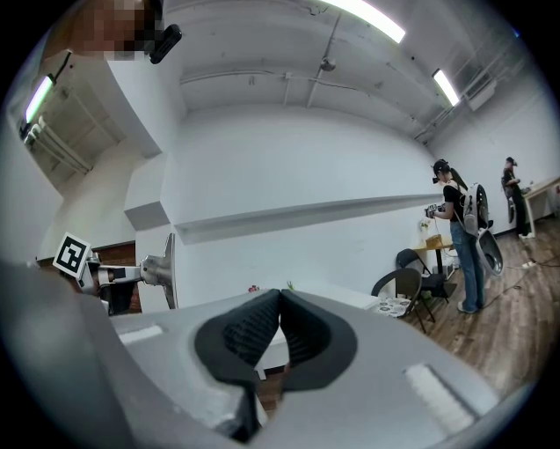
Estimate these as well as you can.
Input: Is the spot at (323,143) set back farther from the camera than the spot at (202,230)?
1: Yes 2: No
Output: 1
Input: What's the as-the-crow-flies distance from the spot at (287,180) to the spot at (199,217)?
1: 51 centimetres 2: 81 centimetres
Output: 2
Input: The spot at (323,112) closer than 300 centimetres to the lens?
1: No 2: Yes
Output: 2
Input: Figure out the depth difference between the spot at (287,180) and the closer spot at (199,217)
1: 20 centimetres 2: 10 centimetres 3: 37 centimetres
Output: 1
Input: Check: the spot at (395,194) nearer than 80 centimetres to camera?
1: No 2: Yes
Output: 1
